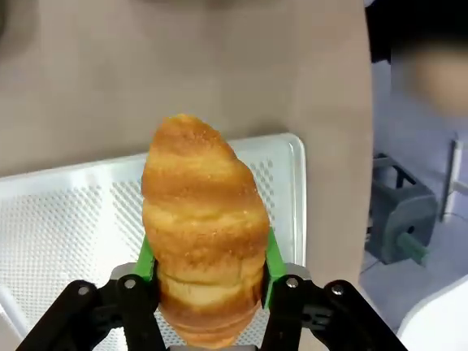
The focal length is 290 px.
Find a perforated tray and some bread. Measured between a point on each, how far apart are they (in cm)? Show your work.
Perforated tray: pixel (39, 231), depth ≈ 27.9 cm
Bread: pixel (206, 223), depth ≈ 10.4 cm
Offset across the image ≈ 19.2 cm
Depth offset = 27.9 - 10.4 = 17.5 cm
Distance = √(offset across the image² + depth offset²) = √(19.2² + 17.5²) = 26.0 cm
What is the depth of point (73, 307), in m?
0.08
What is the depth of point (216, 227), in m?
0.10
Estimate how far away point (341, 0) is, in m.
0.23
